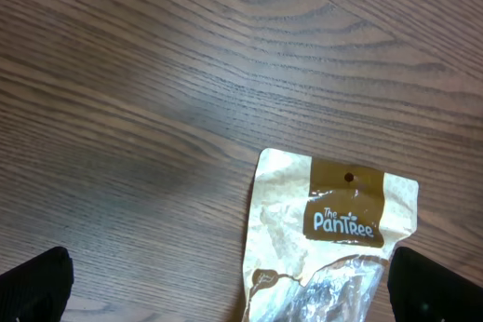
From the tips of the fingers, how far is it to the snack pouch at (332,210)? 0.187 metres
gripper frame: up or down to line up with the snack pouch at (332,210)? down
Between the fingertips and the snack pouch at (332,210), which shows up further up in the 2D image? the snack pouch at (332,210)
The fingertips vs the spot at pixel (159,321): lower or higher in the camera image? higher
